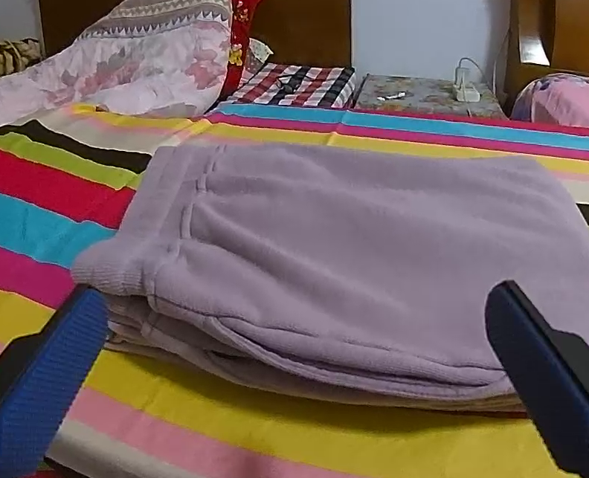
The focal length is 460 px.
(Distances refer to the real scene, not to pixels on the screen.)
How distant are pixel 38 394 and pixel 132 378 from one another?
0.182 metres

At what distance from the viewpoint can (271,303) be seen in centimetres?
21.9

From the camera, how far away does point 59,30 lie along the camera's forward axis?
1837 millimetres

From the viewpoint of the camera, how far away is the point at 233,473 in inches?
7.80

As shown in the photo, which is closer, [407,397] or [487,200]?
[407,397]

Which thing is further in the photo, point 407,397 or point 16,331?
point 16,331

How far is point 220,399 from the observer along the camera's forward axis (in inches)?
9.33

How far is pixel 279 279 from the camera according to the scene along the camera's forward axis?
24.6cm

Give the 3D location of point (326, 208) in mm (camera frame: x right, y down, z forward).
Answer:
(20, -19, 287)

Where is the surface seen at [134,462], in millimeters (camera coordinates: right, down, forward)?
(-78, 115, 202)

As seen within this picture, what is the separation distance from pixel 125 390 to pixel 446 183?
24.8cm

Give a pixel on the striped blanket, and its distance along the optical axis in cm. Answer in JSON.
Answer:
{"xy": [373, 442], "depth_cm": 21.2}

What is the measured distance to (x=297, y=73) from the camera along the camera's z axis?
1.599 meters

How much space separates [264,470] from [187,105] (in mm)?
1021

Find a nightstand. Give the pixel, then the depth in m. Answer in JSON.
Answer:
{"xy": [418, 99], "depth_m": 1.427}

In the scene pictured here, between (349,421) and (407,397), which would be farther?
(349,421)

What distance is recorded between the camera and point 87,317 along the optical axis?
0.101 meters

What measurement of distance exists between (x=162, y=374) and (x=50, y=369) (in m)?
0.177

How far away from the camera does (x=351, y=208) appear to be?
28.5 cm
